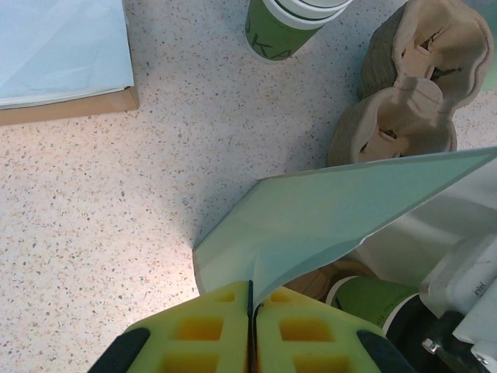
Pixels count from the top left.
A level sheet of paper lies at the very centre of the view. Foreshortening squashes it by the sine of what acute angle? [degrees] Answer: 77
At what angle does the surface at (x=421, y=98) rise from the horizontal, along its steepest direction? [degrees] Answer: 10
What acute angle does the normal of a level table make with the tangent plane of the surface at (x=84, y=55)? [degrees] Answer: 87
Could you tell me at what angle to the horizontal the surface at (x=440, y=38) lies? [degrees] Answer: 70
